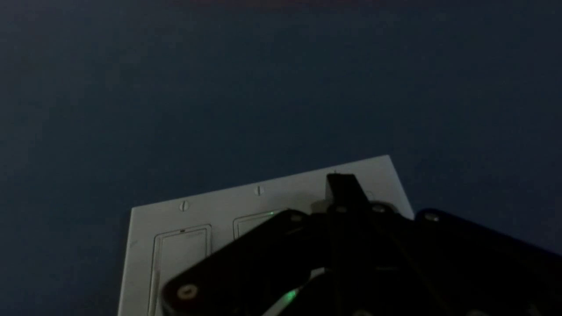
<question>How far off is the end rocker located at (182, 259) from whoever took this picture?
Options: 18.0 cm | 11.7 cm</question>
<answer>18.0 cm</answer>
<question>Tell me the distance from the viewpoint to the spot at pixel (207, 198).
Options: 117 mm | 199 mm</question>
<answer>199 mm</answer>
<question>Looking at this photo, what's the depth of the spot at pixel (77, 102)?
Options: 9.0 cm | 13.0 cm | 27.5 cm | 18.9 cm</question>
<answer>27.5 cm</answer>
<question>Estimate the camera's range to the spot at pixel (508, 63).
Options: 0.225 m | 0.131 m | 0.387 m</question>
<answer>0.225 m</answer>
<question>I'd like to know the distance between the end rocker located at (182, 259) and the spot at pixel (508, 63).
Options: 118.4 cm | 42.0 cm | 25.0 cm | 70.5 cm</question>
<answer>25.0 cm</answer>
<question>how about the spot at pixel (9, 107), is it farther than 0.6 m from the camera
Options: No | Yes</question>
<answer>No</answer>
